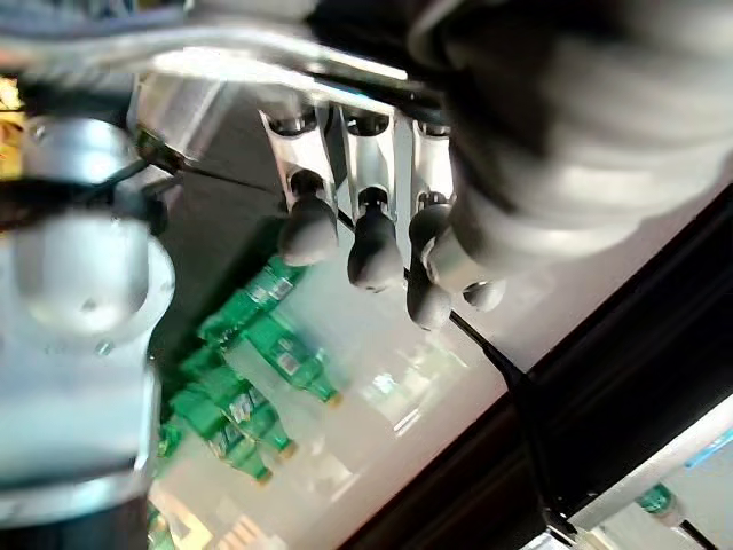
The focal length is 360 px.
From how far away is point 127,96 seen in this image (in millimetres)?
207

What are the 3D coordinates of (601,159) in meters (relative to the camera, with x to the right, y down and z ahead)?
(0.033, -0.020, 0.053)

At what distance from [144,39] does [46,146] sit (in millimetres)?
160

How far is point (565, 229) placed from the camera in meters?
0.067

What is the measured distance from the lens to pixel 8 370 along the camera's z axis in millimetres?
176

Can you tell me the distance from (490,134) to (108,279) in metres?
0.200

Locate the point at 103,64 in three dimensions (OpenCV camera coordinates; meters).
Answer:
(-0.068, -0.058, 0.090)

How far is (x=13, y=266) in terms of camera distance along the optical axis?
170 mm

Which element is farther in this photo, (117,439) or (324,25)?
(117,439)

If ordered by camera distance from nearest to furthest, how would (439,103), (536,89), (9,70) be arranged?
(536,89), (439,103), (9,70)

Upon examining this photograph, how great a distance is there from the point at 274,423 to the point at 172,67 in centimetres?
81.1

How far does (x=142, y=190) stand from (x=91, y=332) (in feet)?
0.270

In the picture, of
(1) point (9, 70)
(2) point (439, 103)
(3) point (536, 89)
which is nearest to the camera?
(3) point (536, 89)

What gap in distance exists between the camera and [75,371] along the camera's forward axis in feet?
0.632

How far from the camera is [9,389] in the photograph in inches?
6.90

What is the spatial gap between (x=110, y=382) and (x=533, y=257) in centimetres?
22.8

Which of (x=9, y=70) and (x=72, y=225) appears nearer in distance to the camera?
(x=9, y=70)

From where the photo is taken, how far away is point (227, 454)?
2.645 ft

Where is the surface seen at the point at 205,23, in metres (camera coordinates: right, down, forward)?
(-0.038, -0.061, 0.080)

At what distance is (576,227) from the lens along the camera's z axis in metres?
0.066

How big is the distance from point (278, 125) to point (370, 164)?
0.126 feet

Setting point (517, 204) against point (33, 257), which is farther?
point (33, 257)

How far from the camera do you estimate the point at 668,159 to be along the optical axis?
53mm
